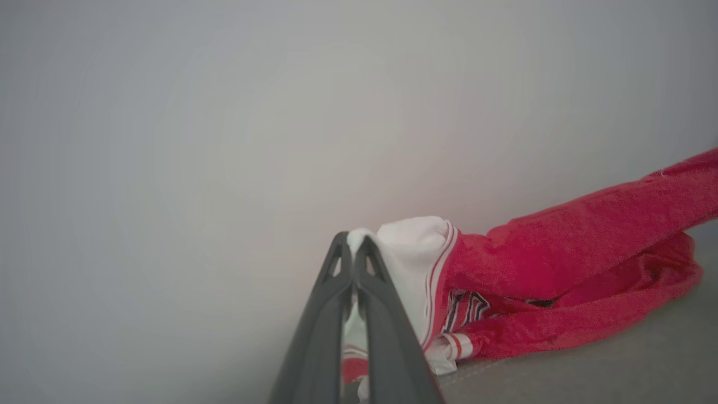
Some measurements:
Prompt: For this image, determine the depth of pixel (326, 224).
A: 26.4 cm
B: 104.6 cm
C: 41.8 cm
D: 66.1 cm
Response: A

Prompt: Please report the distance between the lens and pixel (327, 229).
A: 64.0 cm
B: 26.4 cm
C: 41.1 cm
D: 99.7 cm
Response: B

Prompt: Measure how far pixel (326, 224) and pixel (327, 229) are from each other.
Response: 0.5 cm

